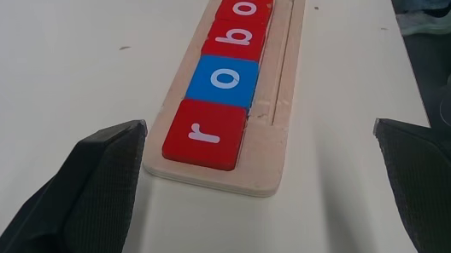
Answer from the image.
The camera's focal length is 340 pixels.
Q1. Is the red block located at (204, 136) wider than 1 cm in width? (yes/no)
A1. yes

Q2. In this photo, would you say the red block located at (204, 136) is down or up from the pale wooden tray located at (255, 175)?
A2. up

